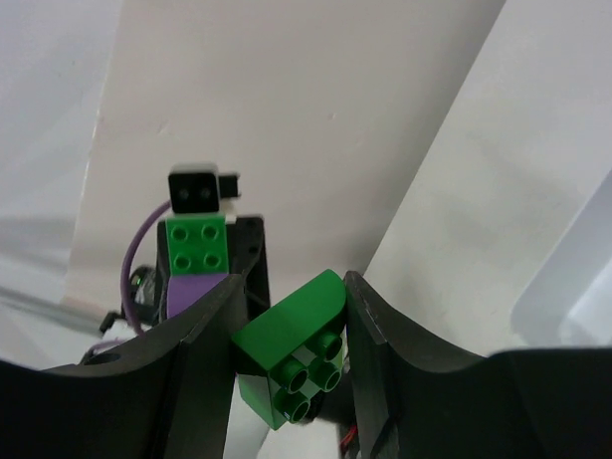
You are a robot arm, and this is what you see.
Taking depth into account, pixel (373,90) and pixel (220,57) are 0.262 metres apart.
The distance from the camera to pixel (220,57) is 0.640 metres.
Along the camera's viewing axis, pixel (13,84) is 0.699 metres out.
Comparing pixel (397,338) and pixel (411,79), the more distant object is pixel (411,79).
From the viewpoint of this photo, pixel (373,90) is 0.672 metres away.
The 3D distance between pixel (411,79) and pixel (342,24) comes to 0.147 metres.
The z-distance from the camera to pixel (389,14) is 0.627 metres.
